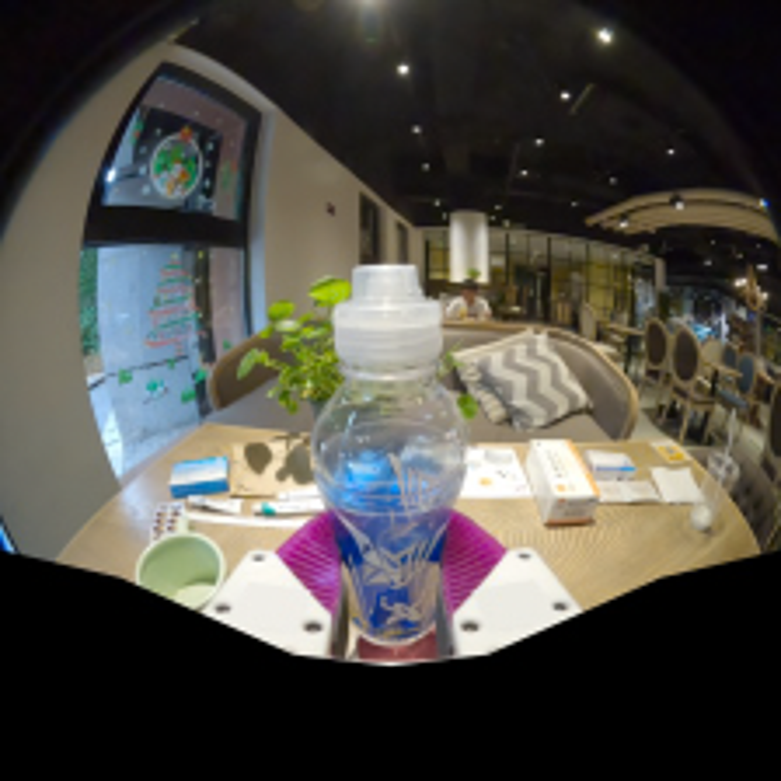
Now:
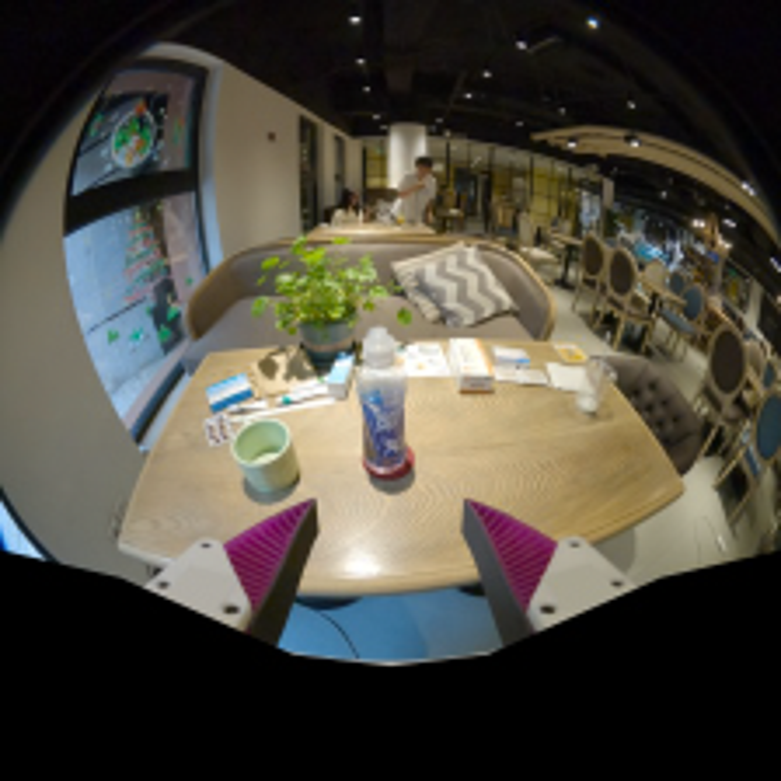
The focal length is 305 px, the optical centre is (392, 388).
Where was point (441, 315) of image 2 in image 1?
[507, 414]
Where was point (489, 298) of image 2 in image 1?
[562, 393]
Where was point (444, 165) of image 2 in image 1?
[504, 259]
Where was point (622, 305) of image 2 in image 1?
[687, 392]
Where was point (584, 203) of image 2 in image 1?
[637, 292]
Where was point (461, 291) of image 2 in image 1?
[532, 385]
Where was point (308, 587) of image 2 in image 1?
out of view
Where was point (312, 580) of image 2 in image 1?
out of view
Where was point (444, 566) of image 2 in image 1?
out of view
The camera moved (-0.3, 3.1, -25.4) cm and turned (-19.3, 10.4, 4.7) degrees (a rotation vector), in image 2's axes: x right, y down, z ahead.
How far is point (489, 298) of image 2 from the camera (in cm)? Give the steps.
Match in image 1: (562, 393)
Lens distortion: too large to triangulate
Estimated depth ≈ 141.9 cm
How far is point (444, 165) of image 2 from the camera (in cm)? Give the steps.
Match in image 1: (504, 259)
Lens distortion: too large to triangulate
Estimated depth ≈ 480.7 cm
